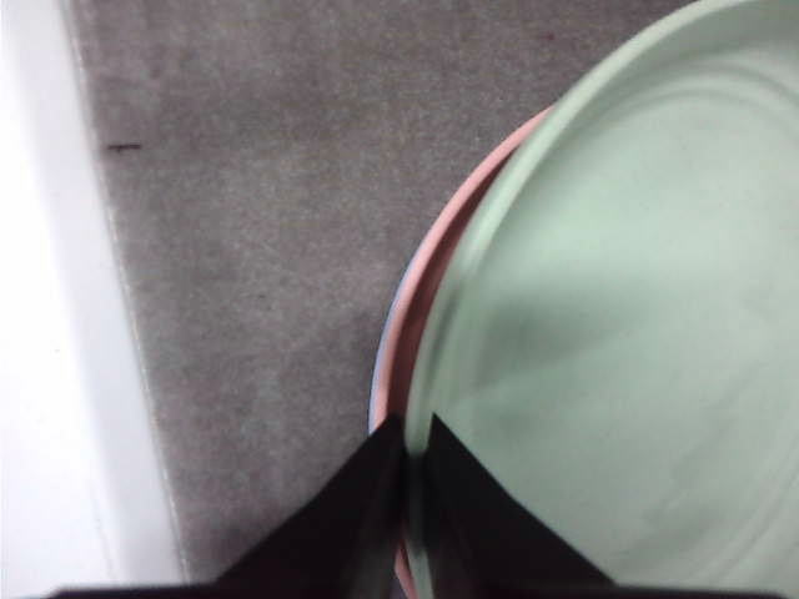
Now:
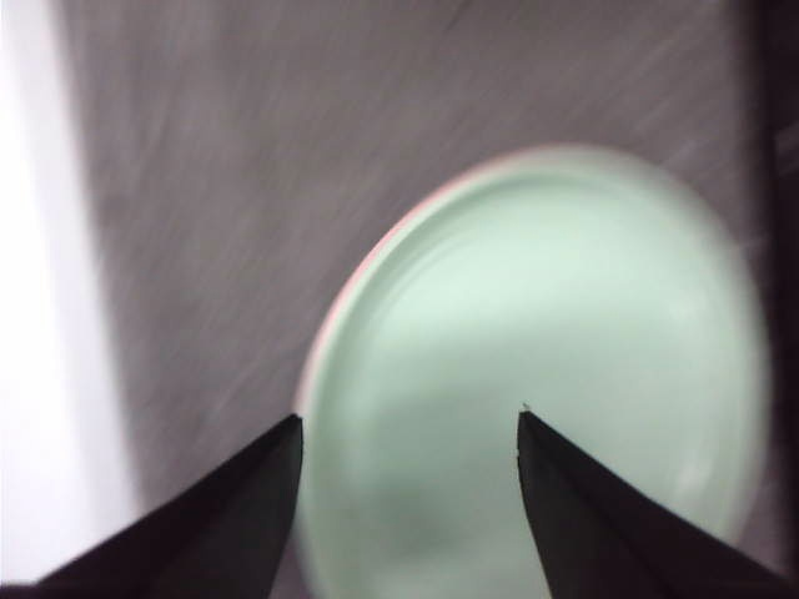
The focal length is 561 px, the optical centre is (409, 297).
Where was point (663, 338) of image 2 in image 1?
out of view
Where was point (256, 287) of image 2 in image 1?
[307, 238]
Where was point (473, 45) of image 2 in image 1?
out of view
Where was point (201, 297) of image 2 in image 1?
[240, 251]
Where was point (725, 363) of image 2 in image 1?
out of view
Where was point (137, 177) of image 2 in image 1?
[156, 98]
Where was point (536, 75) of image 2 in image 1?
out of view
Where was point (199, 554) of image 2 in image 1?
on the gripper
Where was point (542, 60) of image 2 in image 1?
out of view
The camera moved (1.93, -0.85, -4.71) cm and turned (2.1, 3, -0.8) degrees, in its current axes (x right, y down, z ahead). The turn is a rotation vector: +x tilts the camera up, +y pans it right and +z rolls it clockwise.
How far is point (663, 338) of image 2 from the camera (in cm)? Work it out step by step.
Match in image 1: out of view, so can't triangulate
Depth ≈ 26.4 cm
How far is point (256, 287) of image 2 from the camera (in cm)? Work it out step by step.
Match in image 1: (307, 238)
Lens distortion: small
Without the rotation = (307, 238) rotated by (-2.1, -3, 0.8) degrees = (277, 257)
Disparity in y = 257 - 287 = -30 px
Pixels from centre = 257 - 297 = -40 px
Depth = (focal length · move down - pixels from centre · move ahead) / disparity = (561 · (-0.85) - (-40) · (-4.71)) / (-30) = (-476.85 - 188.4) / (-30) = -665.25 / (-30) = 22.2 cm
